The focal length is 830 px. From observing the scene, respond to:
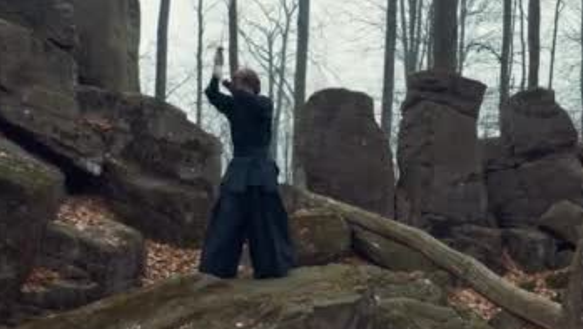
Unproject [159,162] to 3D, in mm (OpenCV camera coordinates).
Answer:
(-1832, -23, 11531)

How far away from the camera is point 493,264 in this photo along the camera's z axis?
1337 cm

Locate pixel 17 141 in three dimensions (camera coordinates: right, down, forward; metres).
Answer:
(-3.38, -0.29, 10.22)

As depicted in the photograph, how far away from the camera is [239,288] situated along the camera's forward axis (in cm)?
763

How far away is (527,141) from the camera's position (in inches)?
611

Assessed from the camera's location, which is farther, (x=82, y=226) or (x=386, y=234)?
(x=386, y=234)

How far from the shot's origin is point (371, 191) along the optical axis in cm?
1382

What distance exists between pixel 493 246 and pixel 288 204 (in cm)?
375

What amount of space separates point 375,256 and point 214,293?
4.15 meters

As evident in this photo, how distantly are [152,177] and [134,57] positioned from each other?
4.35 metres

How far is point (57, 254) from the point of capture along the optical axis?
29.6ft

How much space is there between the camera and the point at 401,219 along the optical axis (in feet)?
47.0

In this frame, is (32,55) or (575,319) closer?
(575,319)

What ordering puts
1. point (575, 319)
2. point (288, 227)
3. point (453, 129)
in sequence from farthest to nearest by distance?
point (453, 129) → point (288, 227) → point (575, 319)

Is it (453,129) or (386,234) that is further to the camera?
(453,129)

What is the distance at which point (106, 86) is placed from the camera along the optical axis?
1390 centimetres

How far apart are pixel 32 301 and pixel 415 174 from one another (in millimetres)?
7820

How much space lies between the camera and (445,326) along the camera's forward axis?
316 inches

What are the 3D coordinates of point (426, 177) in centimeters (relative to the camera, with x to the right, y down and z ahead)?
(237, 23, 1455)

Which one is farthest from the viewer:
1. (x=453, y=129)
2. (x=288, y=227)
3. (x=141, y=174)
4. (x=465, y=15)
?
(x=465, y=15)

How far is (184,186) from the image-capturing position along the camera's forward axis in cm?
1142

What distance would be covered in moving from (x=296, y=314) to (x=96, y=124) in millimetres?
5585

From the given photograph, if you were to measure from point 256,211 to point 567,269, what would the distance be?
7.21m
